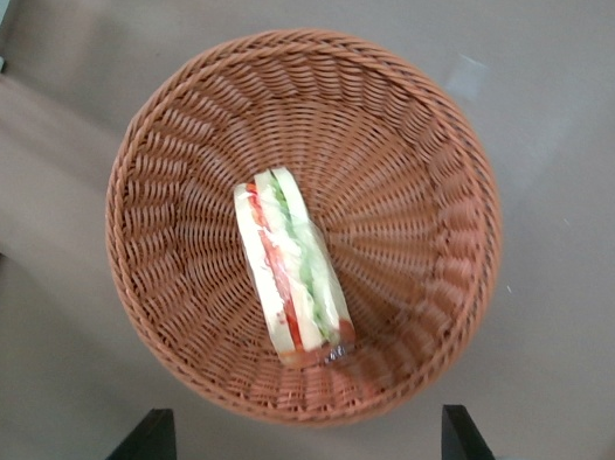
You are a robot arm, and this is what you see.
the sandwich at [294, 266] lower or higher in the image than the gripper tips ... higher
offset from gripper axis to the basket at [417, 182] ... 7.7 centimeters right, then 7.0 centimeters up
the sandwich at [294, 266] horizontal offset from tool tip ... 1.7 centimeters left
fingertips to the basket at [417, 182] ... 24.0 centimeters
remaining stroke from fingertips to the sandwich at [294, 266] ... 14.4 centimeters
